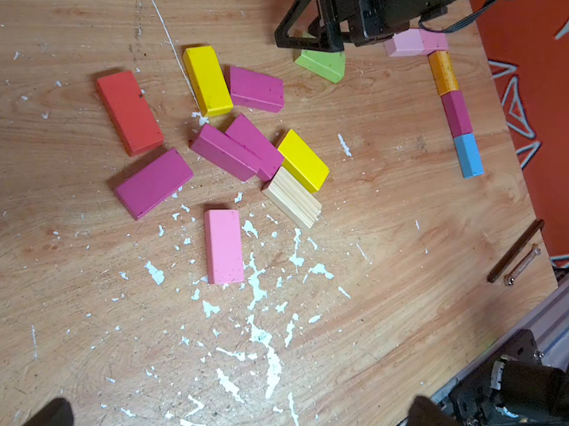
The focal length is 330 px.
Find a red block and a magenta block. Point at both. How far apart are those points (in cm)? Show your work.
Red block: pixel (130, 112), depth: about 26.8 cm
Magenta block: pixel (156, 182), depth: about 26.9 cm
Offset in the image plane: about 5.7 cm
Depth offset = 26.9 - 26.8 = 0.1 cm
Distance = sqrt(offset in the image plane^2 + depth offset^2) = sqrt(5.7^2 + 0.1^2) = 5.7 cm
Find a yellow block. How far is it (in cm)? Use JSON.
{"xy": [202, 67], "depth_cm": 30.3}
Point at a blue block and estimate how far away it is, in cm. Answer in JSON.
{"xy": [470, 164], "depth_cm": 46.6}
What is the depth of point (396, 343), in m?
0.374
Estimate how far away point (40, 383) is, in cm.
22.8
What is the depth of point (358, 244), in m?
0.370
